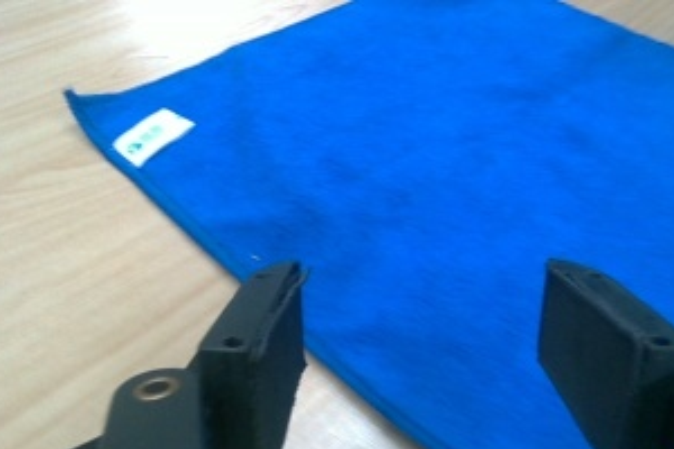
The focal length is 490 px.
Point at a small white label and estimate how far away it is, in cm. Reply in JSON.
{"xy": [156, 135], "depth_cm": 23.1}
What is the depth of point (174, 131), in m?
0.233
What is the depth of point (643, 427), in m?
0.074
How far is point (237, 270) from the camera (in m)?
0.186
